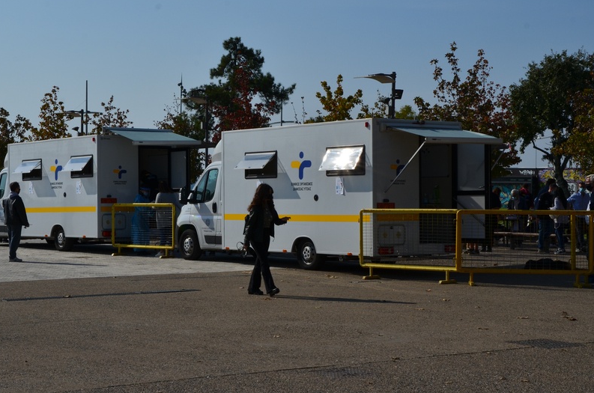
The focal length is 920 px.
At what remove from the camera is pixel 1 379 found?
7.12 m

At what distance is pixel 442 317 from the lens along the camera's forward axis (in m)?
11.0

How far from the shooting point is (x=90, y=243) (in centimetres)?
2640

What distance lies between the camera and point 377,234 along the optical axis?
16.1 m

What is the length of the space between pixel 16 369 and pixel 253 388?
2.10 meters

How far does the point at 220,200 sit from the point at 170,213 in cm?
195

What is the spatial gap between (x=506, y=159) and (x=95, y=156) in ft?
55.9

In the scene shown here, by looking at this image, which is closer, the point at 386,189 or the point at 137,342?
the point at 137,342

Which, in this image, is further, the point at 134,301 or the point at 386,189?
the point at 386,189

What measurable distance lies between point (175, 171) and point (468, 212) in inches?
401

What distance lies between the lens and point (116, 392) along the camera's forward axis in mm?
6661

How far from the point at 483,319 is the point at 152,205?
1159cm

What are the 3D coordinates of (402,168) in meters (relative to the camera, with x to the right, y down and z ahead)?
(1.86, -0.49, 16.34)

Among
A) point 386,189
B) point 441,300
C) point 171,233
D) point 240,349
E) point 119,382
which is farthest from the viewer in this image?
point 171,233

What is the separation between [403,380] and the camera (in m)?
7.18

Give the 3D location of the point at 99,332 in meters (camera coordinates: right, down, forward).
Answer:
(-2.05, 1.42, 9.57)

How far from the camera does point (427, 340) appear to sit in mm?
9212

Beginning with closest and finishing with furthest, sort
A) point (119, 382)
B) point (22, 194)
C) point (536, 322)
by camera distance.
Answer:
point (119, 382), point (536, 322), point (22, 194)

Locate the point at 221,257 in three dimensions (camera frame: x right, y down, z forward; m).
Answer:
(-1.76, 1.41, 21.48)

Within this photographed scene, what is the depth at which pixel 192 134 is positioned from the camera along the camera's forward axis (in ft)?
198

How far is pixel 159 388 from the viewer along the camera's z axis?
680cm

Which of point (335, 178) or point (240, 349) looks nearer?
point (240, 349)

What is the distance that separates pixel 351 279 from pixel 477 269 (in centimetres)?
231
